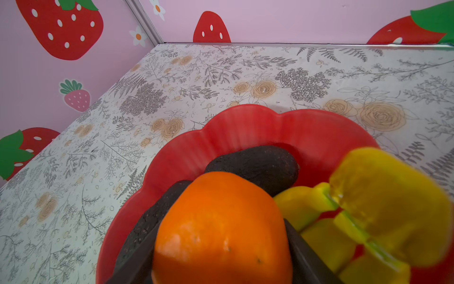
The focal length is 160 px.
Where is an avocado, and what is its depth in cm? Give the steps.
Position in the image: (265, 165)
Edge pixels: (226, 154), (296, 179)
Span in pixels = sqrt((296 - 226)^2 + (179 - 154)^2) = 74 px
Real span ≈ 6.6 cm
Distance from the camera = focal length * real span / span in pixels = 160 * 6.6 / 74 = 14.3 cm
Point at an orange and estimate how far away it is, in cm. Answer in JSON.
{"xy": [221, 239], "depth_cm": 6.4}
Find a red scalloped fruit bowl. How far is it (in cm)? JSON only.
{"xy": [317, 135], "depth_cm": 14.7}
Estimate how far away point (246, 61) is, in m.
0.322
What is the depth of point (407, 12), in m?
0.212
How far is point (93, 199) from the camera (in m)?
0.261
